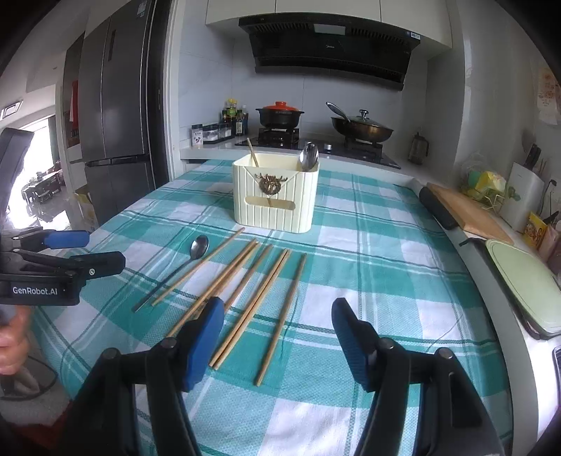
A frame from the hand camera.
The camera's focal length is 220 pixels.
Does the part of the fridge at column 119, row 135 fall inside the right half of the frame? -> no
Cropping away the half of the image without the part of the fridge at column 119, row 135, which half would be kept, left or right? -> left
